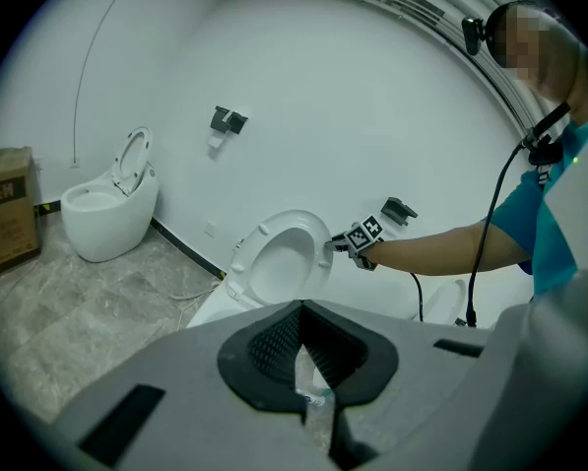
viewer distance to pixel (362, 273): 90 cm
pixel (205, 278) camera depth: 105 cm
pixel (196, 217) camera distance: 99 cm
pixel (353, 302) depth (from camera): 97 cm
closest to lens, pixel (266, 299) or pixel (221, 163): Pixel (266, 299)
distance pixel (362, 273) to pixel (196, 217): 122 cm
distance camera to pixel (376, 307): 95 cm
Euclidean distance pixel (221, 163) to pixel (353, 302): 129 cm
